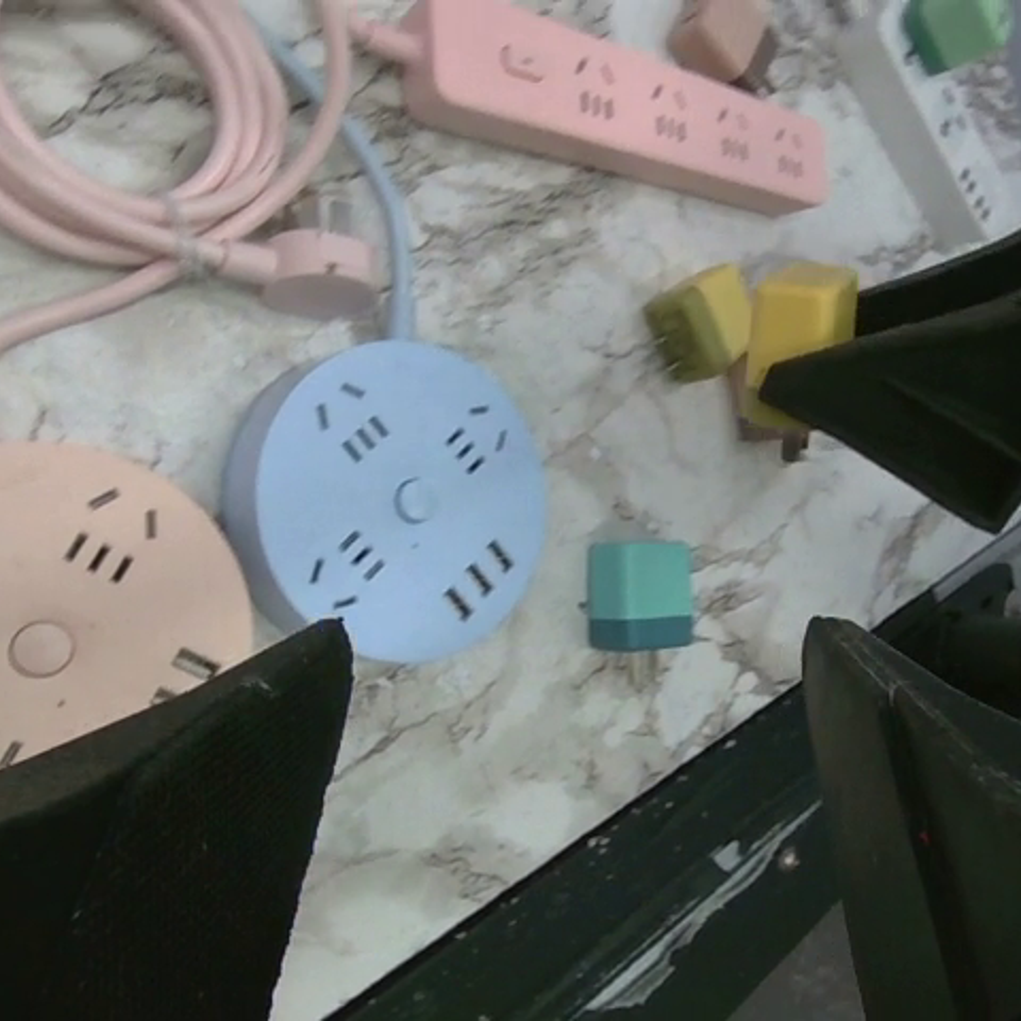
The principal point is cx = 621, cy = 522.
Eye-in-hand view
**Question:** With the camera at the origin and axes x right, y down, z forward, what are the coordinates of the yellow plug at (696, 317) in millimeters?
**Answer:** (33, -90, 406)

